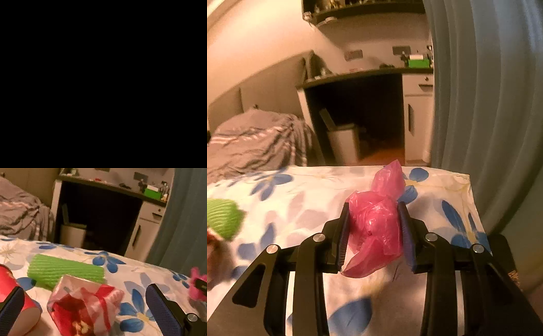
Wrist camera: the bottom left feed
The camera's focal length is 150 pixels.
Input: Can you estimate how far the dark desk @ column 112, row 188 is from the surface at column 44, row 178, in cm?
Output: It's about 65.0 centimetres.
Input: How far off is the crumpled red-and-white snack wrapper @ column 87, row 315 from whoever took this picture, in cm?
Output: It's roughly 14.5 centimetres from the lens.
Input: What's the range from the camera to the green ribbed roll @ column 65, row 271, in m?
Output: About 0.226 metres from the camera.
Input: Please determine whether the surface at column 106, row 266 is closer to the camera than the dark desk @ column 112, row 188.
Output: yes
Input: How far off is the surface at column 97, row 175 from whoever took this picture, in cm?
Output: Depth: 149.1 centimetres.
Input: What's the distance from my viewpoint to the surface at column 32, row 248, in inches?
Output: Its depth is about 12.1 inches.
